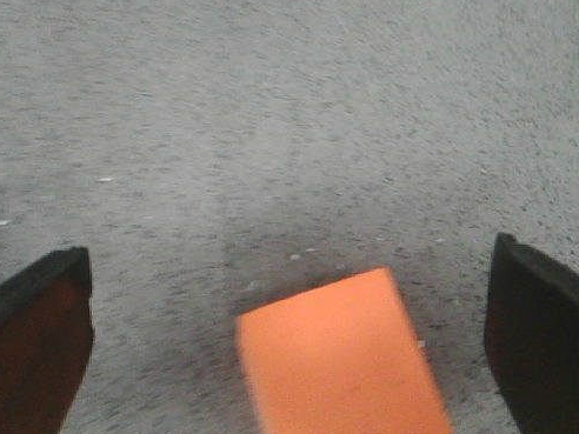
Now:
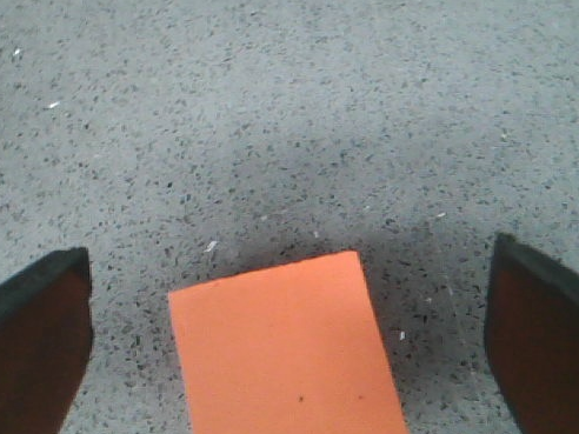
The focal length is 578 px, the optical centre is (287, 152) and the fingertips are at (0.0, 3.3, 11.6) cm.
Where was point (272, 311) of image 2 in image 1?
[325, 320]
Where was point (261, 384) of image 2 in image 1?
[322, 379]
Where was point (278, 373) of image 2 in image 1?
[335, 370]
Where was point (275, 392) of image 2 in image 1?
[333, 384]
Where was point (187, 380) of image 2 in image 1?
[257, 384]
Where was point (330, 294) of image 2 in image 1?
[369, 302]
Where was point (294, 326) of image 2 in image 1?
[344, 330]
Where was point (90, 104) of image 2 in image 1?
[139, 174]
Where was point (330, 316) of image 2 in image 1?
[371, 319]
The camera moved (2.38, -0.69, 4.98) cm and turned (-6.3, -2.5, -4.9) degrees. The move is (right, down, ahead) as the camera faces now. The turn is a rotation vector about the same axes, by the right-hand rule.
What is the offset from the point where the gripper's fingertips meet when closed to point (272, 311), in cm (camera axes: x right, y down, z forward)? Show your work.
Match in image 1: (325, 320)
Lens distortion: small
Without the rotation = (325, 320) rotated by (6.3, 2.5, 4.9) degrees = (338, 257)
Parallax in x = 338 - 272 = 66 px
Pixels from centre = 338 - 287 = 51 px
Depth = (focal length × move right - pixels from centre × move ahead) / parallax = (578 × 2.38 - 51 × 4.98) / 66 = (1375.64 - 253.98) / 66 = 1121.66 / 66 = 17.0 cm
Right of the camera = (x - centre x) × depth / focal length = (272 - 287) × 17.0 / 578 = -0.4 cm
Down from the camera = (y - centre y) × depth / focal length = (311 - 152) × 17.0 / 578 = 4.7 cm
Offset = (right, down, depth) - fingertips = (-0.4, 4.7, 17.0) - (0.0, 3.3, 11.6) = (-0.4, 1.4, 5.4) cm
Between the fingers? no
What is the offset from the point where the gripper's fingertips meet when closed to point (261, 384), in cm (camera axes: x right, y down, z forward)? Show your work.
Match in image 1: (322, 379)
Lens distortion: small
Without the rotation = (322, 379) rotated by (6.3, 2.5, 4.9) degrees = (329, 312)
Parallax in y = 312 - 384 = -72 px
Pixels from centre = 312 - 152 = 160 px
Depth = (focal length × move down - pixels from centre × move ahead) / parallax = (578 × (-0.69) - 160 × 4.98) / (-72) = (-398.82 - 796.8) / (-72) = -1195.62 / (-72) = 16.6 cm
Right of the camera = (x - centre x) × depth / focal length = (261 - 287) × 16.6 / 578 = -0.7 cm
Down from the camera = (y - centre y) × depth / focal length = (384 - 152) × 16.6 / 578 = 6.7 cm
Offset = (right, down, depth) - fingertips = (-0.7, 6.7, 16.6) - (0.0, 3.3, 11.6) = (-0.7, 3.4, 5.0) cm
Between the fingers? no
